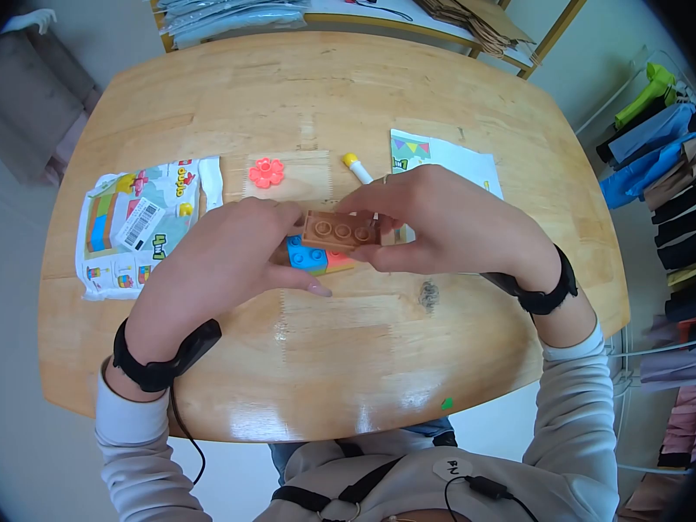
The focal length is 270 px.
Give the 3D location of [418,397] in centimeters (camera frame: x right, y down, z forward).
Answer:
(7.8, 14.7, 25.6)

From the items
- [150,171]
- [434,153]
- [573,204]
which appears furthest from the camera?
[573,204]

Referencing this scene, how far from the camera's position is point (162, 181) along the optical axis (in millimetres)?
249

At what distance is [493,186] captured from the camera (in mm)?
353

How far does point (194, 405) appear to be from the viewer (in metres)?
0.215

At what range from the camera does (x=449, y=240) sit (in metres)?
0.150

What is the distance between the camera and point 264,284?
0.590ft

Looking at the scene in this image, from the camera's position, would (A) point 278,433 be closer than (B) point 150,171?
Yes

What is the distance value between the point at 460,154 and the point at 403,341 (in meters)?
0.282

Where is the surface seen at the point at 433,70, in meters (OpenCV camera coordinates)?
(0.178, -0.387, 0.420)

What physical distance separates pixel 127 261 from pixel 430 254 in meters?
0.289

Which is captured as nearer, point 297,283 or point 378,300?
point 297,283

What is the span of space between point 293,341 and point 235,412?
9.9 centimetres

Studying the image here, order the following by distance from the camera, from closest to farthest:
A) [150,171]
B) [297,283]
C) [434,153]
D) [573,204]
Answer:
[297,283]
[150,171]
[434,153]
[573,204]

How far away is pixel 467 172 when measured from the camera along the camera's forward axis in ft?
1.149

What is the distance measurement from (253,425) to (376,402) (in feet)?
0.425

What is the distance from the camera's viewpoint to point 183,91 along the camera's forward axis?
0.322m

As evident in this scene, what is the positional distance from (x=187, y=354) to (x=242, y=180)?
20.4 centimetres

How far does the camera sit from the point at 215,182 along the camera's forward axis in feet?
0.898

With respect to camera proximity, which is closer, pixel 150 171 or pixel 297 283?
pixel 297 283

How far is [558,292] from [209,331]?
28.5 cm

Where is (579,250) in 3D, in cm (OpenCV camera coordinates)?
(43.8, -2.5, 36.1)

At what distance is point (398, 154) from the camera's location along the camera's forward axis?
0.337 meters
